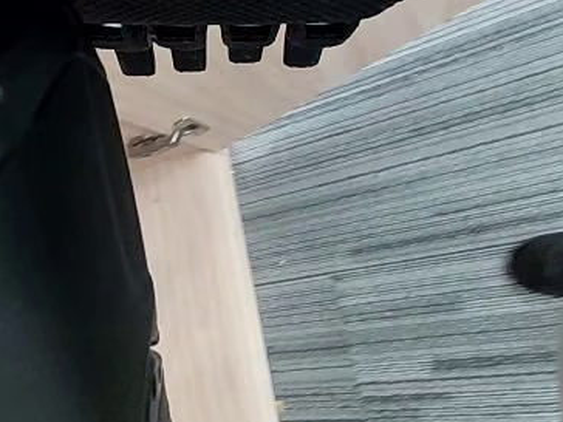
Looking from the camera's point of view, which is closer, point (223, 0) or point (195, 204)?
point (223, 0)

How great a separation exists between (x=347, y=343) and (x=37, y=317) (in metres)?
0.622

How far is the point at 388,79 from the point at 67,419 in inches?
24.66

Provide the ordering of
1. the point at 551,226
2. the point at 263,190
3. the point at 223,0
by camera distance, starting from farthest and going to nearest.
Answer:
the point at 263,190
the point at 551,226
the point at 223,0

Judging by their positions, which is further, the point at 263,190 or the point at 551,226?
the point at 263,190

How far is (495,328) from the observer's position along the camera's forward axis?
1.904ft

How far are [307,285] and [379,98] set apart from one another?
0.273 metres

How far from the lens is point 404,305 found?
61.9cm

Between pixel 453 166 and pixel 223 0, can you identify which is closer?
pixel 223 0

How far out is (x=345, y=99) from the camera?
652 millimetres

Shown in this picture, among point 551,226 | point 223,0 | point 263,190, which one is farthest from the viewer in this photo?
point 263,190

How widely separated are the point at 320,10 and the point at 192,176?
58.6 cm

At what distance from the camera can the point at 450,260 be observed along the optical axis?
23.61 inches

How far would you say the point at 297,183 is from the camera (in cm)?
67.6

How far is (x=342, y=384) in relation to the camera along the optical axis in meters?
0.646

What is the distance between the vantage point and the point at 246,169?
70.8 cm

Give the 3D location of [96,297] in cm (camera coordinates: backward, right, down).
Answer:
(-6.0, -2.4, 1.1)

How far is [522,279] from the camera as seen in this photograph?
570 mm

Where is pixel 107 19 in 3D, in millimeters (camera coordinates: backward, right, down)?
(-70, -28, -31)

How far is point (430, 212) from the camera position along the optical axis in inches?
23.99

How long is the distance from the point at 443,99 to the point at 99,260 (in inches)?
23.97

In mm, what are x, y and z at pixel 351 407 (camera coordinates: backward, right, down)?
(-639, 86, 248)
